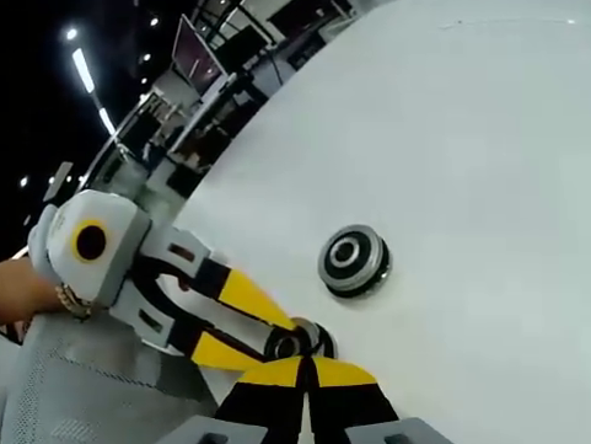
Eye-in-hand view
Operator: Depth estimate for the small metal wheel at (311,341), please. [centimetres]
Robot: Somewhere near 12.7 cm.
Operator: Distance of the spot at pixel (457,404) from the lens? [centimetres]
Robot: Around 7.5 cm.
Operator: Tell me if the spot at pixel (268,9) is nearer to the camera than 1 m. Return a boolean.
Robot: false
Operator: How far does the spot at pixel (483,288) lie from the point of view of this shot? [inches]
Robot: The depth is 3.9 in.
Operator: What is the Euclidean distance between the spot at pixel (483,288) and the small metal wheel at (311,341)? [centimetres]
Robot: Straight line: 9.3 cm.
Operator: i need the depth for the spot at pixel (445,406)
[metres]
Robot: Its depth is about 0.078 m.
